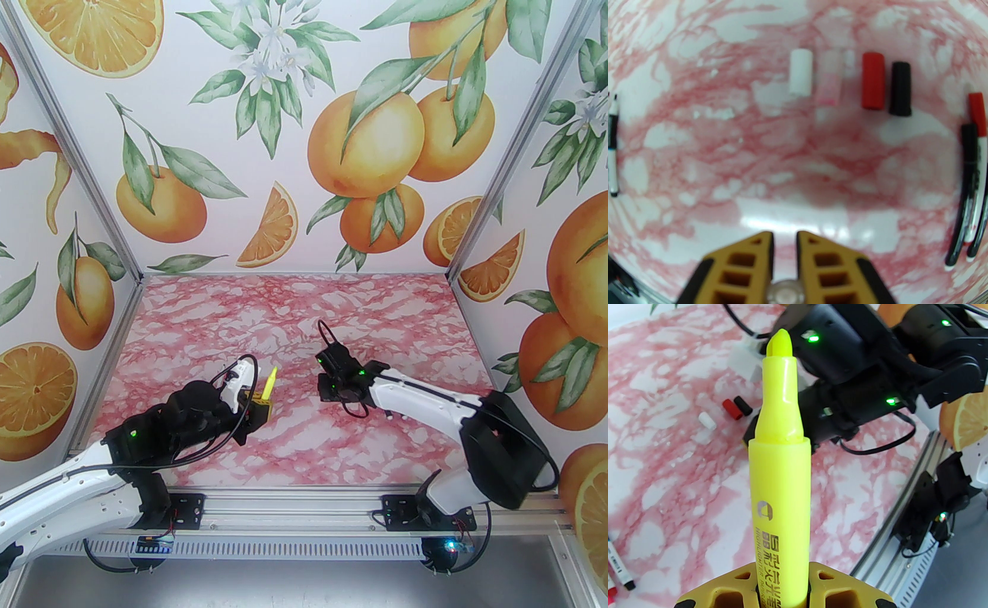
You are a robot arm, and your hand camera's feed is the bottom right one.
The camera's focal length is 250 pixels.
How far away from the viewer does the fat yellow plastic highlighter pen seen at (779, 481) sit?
roughly 2.1in
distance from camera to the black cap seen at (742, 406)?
roughly 16.0in
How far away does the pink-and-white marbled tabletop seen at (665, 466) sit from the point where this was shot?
roughly 12.3in
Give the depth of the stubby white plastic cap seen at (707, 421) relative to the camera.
roughly 14.3in
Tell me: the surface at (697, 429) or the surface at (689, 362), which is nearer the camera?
the surface at (697, 429)
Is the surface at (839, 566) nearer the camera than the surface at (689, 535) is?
no
